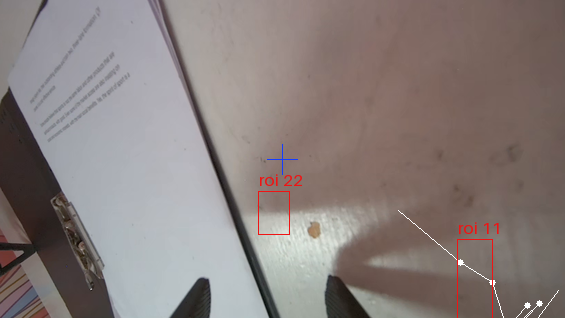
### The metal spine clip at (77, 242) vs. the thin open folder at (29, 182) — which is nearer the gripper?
The metal spine clip.

